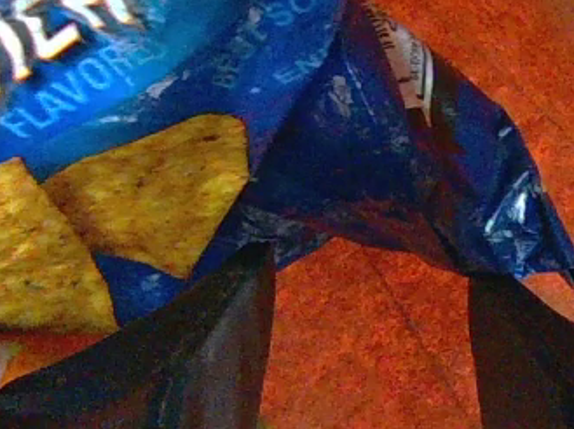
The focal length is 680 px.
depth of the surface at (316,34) about 10.4 cm
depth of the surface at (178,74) about 10.3 cm
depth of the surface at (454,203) about 12.1 cm
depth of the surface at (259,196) about 13.9 cm
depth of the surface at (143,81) about 10.2 cm
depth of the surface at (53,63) about 9.7 cm
